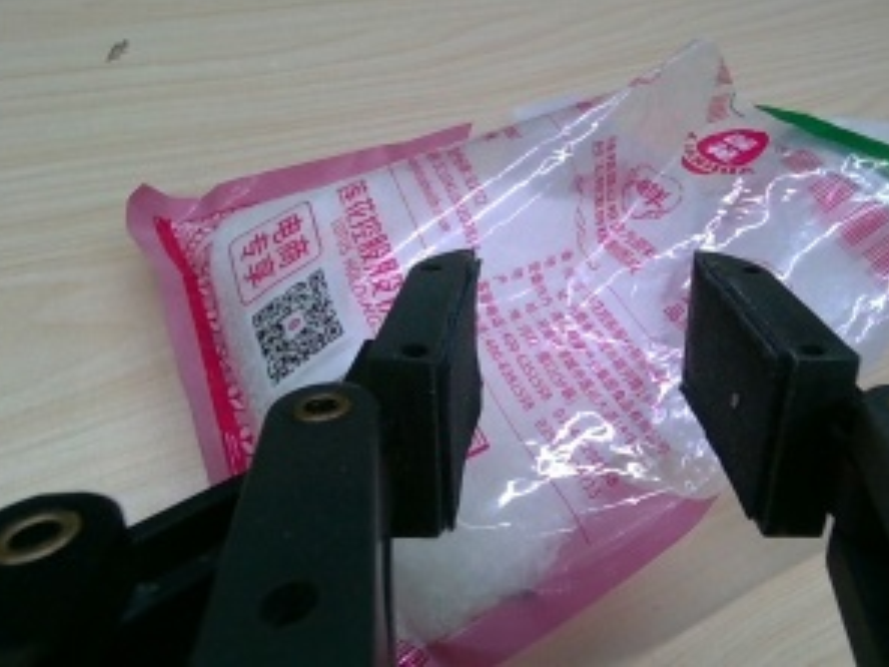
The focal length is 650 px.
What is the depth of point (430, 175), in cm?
16.5
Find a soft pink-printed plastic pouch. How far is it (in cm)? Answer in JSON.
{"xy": [569, 247], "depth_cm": 17.2}
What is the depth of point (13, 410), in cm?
16.1
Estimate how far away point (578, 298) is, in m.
0.17
